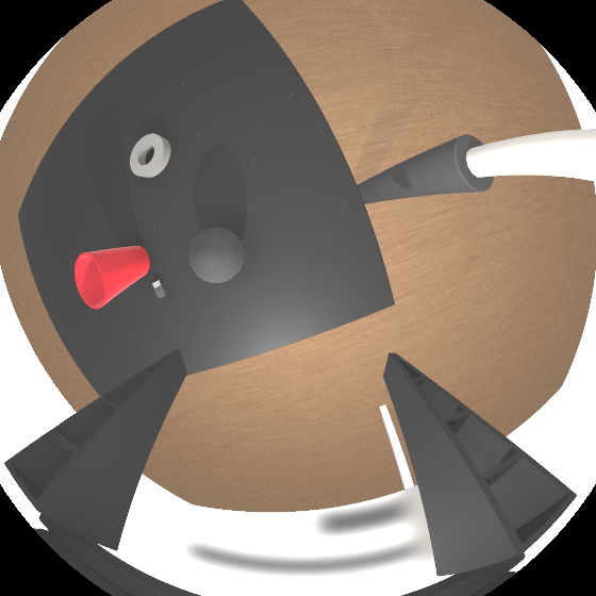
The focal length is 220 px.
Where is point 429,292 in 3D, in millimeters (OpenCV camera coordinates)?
(802, -36, 1169)

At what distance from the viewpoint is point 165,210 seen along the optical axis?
254mm

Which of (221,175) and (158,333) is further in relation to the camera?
(158,333)

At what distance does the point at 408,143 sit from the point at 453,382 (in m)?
1.833

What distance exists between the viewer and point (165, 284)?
0.965 ft

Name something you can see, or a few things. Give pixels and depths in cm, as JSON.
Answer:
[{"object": "plug", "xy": [160, 290], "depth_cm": 28.8}, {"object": "ball", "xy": [216, 254], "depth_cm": 21.4}, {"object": "cup", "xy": [113, 271], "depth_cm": 19.6}]

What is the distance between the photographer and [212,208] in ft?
0.837

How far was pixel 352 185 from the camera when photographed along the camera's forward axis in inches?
9.57

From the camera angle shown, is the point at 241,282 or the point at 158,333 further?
the point at 158,333

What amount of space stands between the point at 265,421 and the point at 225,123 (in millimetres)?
1875

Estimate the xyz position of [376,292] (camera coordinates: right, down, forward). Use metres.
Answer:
(0.110, -0.008, 0.293)

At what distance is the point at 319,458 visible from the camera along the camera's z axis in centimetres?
182.8

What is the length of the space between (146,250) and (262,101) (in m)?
0.271

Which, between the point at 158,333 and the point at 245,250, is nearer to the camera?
the point at 245,250

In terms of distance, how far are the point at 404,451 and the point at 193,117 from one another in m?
2.928

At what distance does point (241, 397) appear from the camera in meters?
1.492

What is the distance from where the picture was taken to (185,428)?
1719mm

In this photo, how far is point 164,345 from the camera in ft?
1.100
